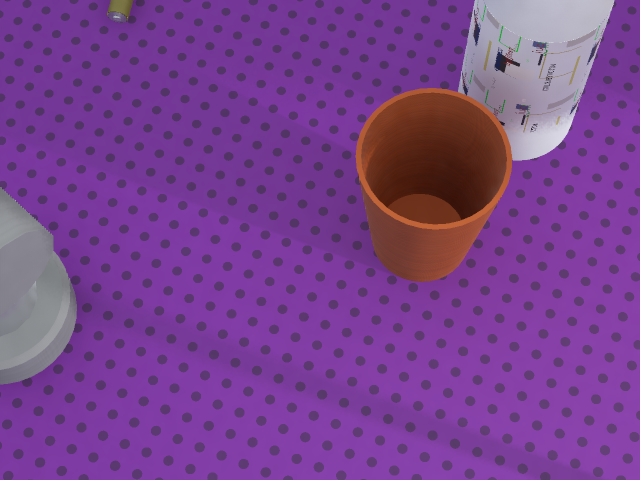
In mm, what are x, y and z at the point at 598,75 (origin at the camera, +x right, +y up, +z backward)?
(183, 108, -985)

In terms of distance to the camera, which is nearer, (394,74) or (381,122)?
(381,122)

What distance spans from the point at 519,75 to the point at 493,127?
0.125 ft

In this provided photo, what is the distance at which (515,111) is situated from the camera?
2.956 ft

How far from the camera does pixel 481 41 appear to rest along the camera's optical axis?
0.863 metres

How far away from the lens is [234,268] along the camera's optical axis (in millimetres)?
933

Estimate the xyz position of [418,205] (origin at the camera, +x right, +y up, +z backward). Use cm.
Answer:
(6.2, 2.2, -94.5)

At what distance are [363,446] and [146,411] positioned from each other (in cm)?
13.1

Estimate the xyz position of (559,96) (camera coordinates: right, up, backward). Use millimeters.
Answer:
(141, 85, -887)

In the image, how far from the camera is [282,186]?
954 mm

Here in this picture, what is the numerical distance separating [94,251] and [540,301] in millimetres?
278

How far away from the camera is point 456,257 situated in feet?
2.932

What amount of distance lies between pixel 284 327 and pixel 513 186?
0.567 feet

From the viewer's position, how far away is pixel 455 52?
39.03 inches

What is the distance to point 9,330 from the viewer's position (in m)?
0.876

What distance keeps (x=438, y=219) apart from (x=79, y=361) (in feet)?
0.782

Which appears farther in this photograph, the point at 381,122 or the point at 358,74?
the point at 358,74

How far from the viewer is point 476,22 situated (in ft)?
2.825

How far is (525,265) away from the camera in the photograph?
3.064 ft

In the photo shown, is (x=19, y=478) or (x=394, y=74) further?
(x=394, y=74)

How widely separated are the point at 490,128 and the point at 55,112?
295 mm
